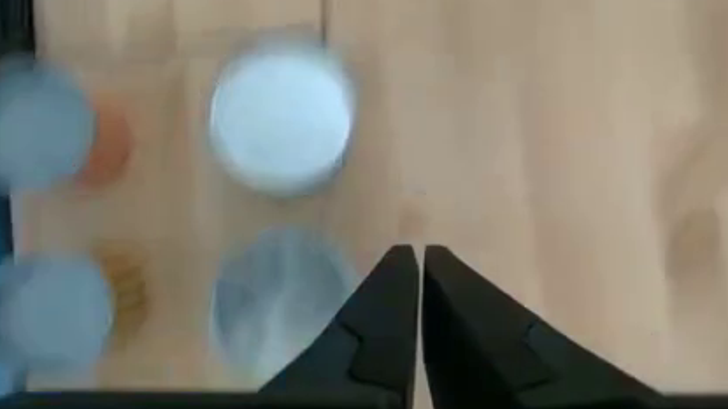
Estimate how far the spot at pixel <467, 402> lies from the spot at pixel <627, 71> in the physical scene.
Going straight from the spot at pixel <627, 71> to the spot at pixel <467, 402> covers 38.5 cm.
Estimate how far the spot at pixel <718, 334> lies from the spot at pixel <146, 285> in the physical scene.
Going straight from the spot at pixel <146, 285> to the spot at pixel <718, 334> covers 39.0 cm.
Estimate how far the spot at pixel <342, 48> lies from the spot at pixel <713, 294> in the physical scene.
Going straight from the spot at pixel <713, 294> to the spot at pixel <342, 48> covers 31.7 cm.
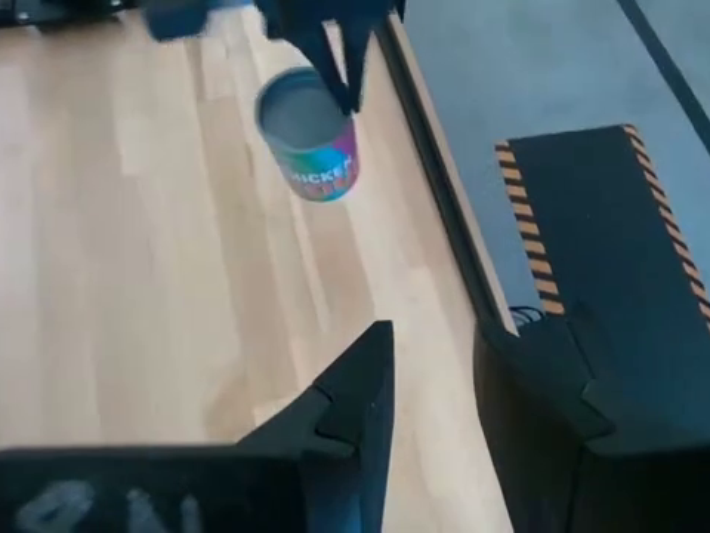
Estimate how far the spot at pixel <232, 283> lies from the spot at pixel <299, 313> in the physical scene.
Going straight from the spot at pixel <299, 313> to the spot at pixel <232, 283> covers 7.8 cm.
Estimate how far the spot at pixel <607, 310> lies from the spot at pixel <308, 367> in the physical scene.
Going straight from the spot at pixel <308, 367> to the spot at pixel <607, 310> covers 114.3 cm.
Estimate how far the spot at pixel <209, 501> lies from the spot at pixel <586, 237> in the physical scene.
Going straight from the spot at pixel <586, 237> to the spot at pixel <209, 501> covers 154.3 cm.
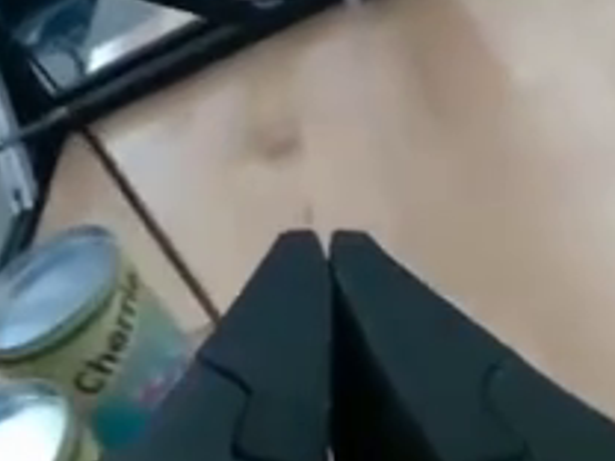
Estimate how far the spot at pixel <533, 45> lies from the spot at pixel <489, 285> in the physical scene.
Going straight from the spot at pixel <489, 285> to the spot at pixel <533, 45> covers 21.3 cm.
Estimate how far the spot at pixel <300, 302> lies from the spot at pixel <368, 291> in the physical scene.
Going straight from the spot at pixel <368, 291> to the spot at pixel <300, 302> covers 0.8 cm.
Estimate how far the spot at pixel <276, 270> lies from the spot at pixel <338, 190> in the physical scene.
Going straight from the spot at pixel <338, 190> to the spot at pixel <276, 270> covers 51.0 cm.
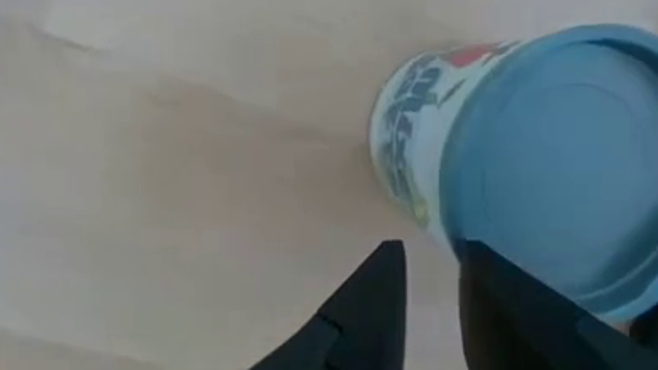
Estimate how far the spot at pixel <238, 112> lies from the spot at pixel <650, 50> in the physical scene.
Going straight from the spot at pixel <650, 50> to the spot at pixel <238, 112> covers 12.0 cm.
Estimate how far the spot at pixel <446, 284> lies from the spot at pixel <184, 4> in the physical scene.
Going straight from the spot at pixel <184, 4> to the spot at pixel <446, 284> covers 13.0 cm.
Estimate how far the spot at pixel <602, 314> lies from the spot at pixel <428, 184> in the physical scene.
Going straight from the spot at pixel <428, 184> to the spot at pixel <602, 314> covers 4.8 cm.
